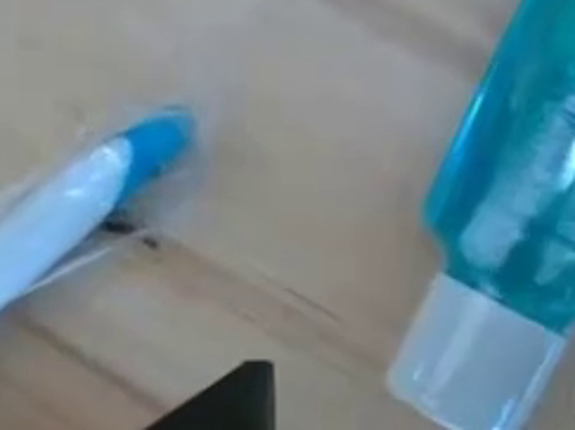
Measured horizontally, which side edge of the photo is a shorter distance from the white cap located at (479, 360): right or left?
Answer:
right
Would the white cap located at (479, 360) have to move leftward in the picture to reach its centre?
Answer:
yes
